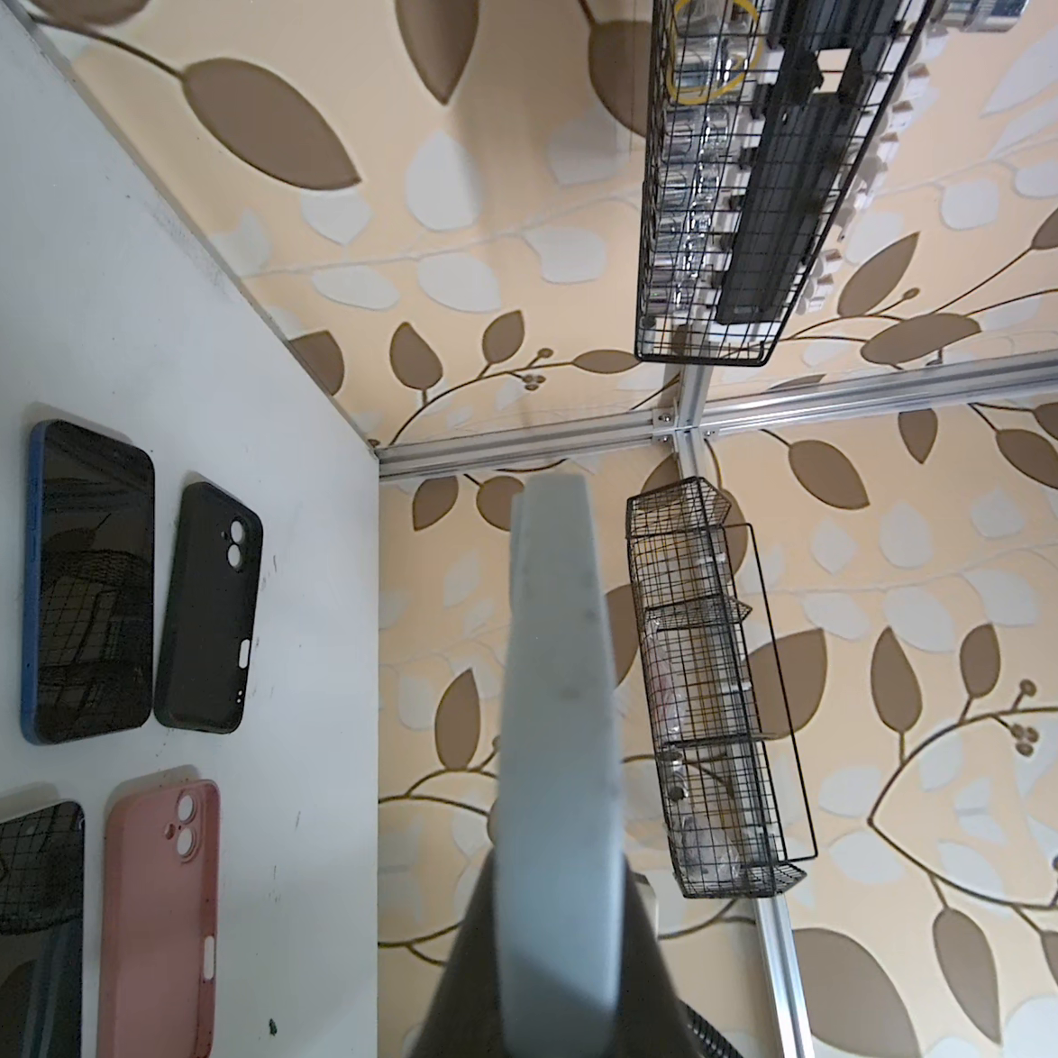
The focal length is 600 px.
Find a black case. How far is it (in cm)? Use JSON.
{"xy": [208, 609], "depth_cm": 40.1}
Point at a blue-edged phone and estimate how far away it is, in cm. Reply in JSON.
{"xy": [91, 579], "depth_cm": 31.2}
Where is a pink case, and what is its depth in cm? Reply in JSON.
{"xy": [163, 926], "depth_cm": 33.7}
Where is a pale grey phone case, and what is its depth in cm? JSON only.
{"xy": [560, 713], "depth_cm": 6.8}
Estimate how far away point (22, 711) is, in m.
0.273
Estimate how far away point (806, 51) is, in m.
0.246
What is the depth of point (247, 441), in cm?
48.4
